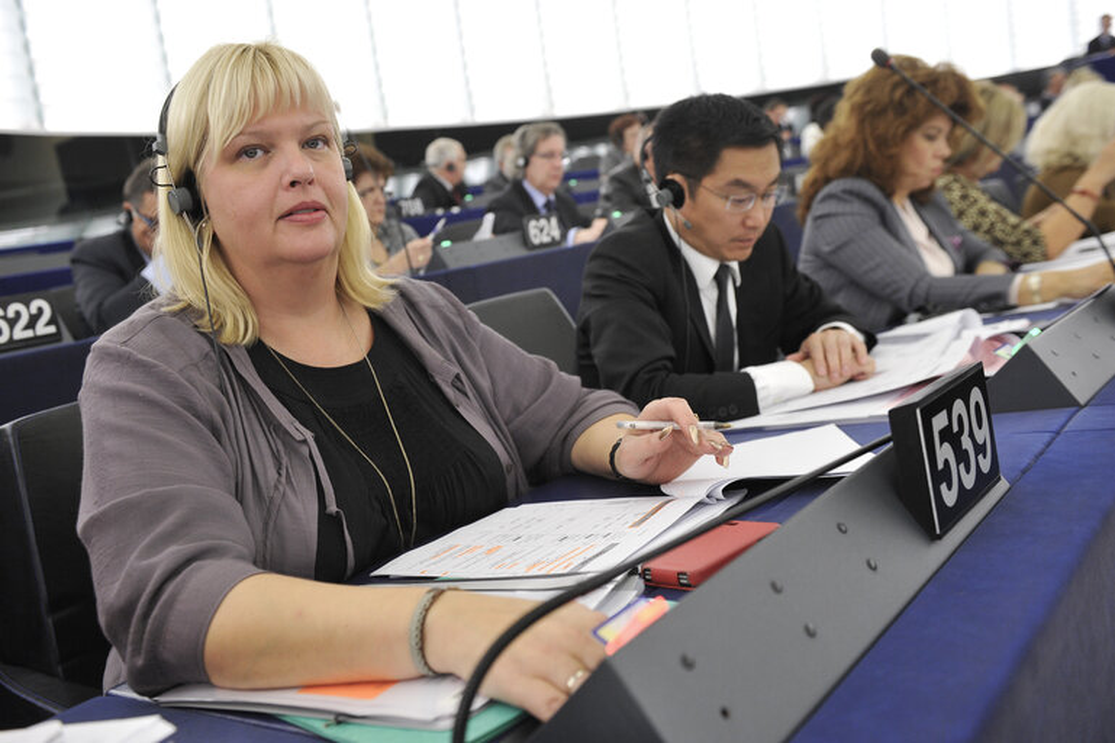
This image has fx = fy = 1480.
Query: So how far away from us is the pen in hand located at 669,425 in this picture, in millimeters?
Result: 1400 mm or so.
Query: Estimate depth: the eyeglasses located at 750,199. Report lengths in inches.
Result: The depth is 79.7 in.
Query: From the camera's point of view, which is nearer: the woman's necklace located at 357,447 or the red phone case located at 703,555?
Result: The red phone case, it seems.
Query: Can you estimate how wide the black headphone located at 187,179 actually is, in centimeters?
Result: Around 18.3 cm, I'd say.
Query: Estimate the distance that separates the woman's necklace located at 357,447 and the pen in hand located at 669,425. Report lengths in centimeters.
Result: Around 31.4 cm.
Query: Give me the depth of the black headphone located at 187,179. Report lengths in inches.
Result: 58.6 in.
